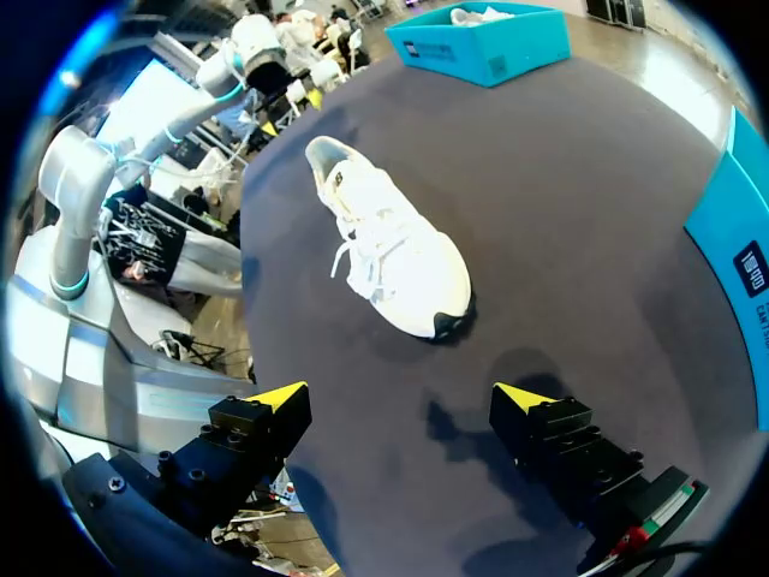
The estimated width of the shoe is 8.8 centimeters.
